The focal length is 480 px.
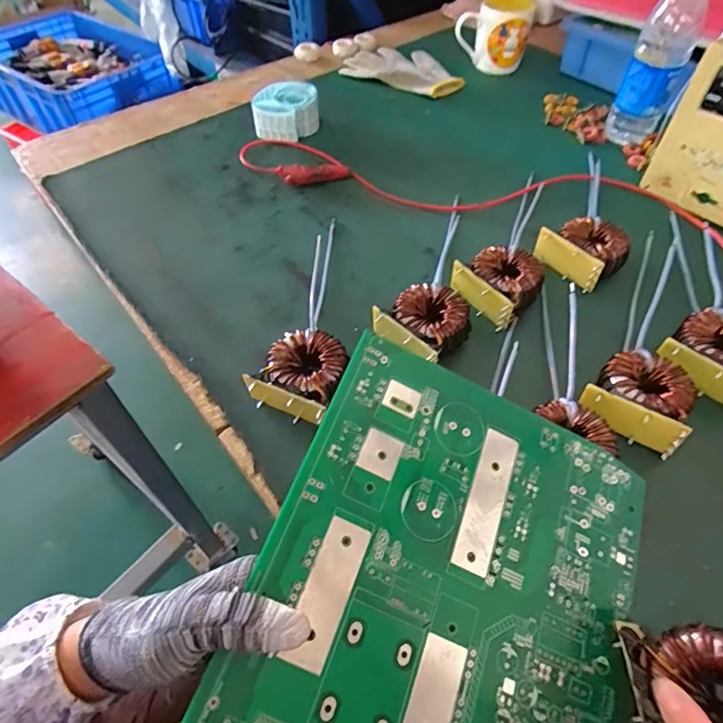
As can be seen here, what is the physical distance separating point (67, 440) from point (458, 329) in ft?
3.256

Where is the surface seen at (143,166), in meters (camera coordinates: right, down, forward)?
(-0.300, -0.269, 0.657)

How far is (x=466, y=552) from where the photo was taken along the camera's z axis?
285 millimetres

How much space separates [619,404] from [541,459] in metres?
0.100

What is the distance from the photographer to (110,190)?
0.648 meters

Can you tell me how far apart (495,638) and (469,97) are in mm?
773

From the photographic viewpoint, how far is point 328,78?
0.818 metres

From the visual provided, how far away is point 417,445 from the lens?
11.97 inches

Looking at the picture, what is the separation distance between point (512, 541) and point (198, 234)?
1.622 ft

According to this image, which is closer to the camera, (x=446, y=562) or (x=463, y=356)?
(x=446, y=562)

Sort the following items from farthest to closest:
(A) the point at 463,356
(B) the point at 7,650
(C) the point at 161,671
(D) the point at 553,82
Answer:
1. (D) the point at 553,82
2. (A) the point at 463,356
3. (B) the point at 7,650
4. (C) the point at 161,671

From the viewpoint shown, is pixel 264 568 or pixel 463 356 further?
pixel 463 356

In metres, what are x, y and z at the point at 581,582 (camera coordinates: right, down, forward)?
(0.137, 0.138, 0.298)

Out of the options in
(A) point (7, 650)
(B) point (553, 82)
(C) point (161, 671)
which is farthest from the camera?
(B) point (553, 82)

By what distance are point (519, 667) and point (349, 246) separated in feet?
1.405

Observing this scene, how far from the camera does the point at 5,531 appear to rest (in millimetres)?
1005

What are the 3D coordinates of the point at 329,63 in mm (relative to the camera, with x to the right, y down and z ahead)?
(-60, -556, 890)

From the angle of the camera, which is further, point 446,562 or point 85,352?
point 85,352

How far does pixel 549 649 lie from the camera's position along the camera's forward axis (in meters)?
0.278

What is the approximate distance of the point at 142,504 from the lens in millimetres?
1125

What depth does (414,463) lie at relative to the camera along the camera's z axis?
299 mm

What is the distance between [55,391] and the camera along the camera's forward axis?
0.432 meters

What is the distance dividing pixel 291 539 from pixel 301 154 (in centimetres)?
57.3
